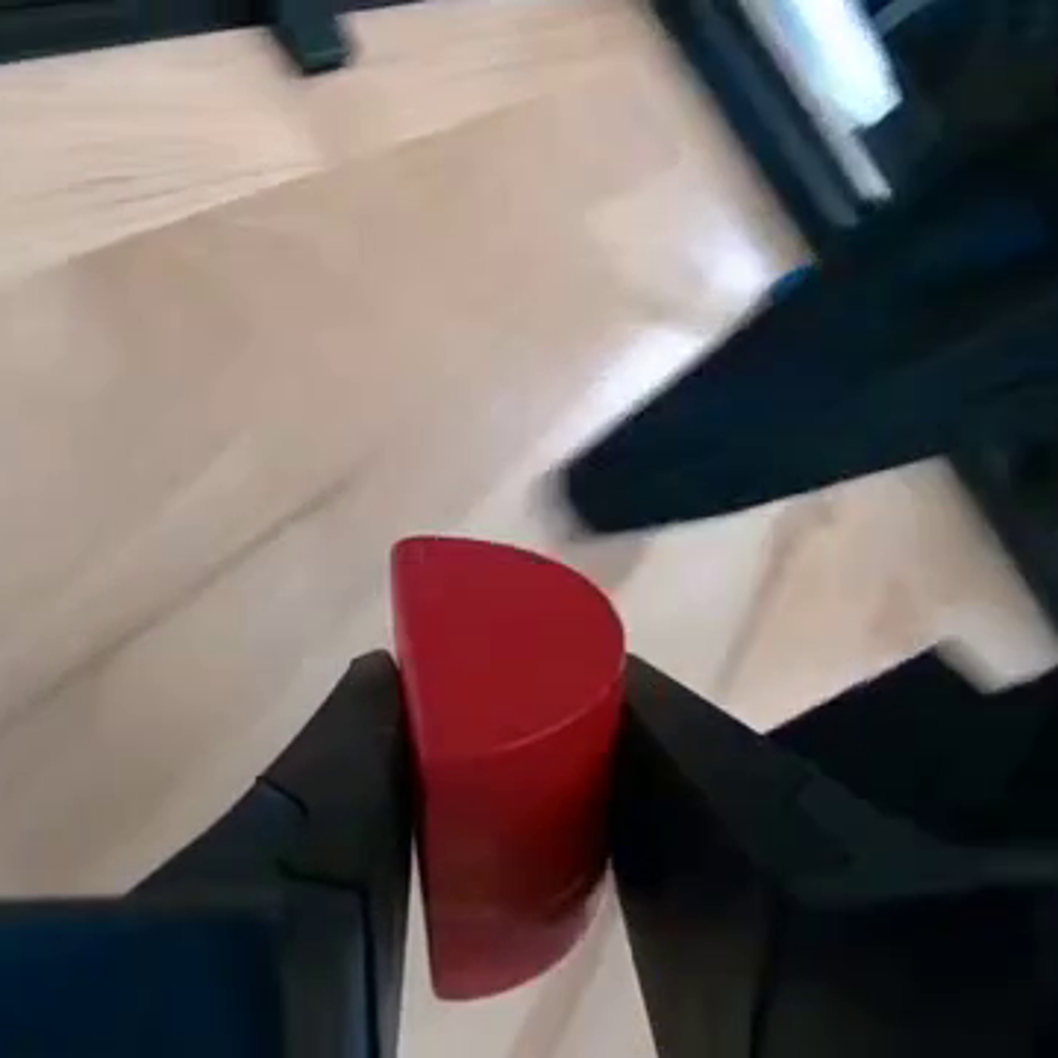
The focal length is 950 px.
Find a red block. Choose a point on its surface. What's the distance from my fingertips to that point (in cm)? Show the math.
Where the fingertips would meet: at (496, 694), depth ≈ 10.9 cm
Red block: at (498, 753), depth ≈ 7.7 cm
Ahead = object depth - fingertip depth = 7.7 - 10.9 = -3.2 cm
Right of the fingertips ≈ -0.3 cm
Down from the fingertips ≈ -0.1 cm
Distance = √(ahead² + right² + down²) = √((-3.2)² + (-0.3)² + (-0.1)²) = 3.2 cm
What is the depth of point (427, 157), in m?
0.29
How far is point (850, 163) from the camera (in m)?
0.47
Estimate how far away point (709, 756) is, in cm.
7.8
